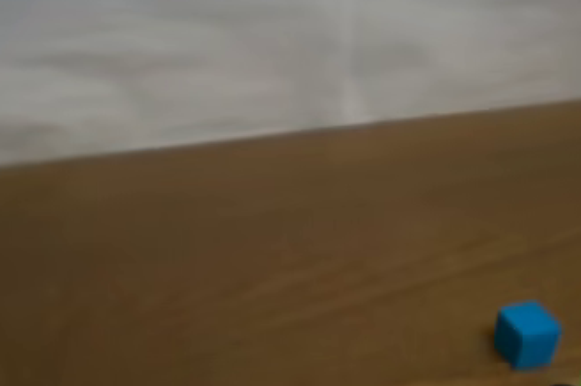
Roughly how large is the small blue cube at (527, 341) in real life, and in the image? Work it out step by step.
Physical span ≈ 4.0 cm
Edges: (527, 301), (527, 369)
Apparent span = 369 − 301 = 68 px
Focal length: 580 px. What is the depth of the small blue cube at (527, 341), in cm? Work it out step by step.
Depth = focal length × physical span ÷ apparent span = 580 × 4.0 ÷ 68 = 34.1 cm
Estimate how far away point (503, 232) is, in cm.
47.0
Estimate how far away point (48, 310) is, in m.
0.402
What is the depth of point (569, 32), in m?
0.683
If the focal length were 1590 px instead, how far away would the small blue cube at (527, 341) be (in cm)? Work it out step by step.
Depth = focal length × physical span ÷ apparent span = 1590 × 4.0 ÷ 68 = 93.5 cm
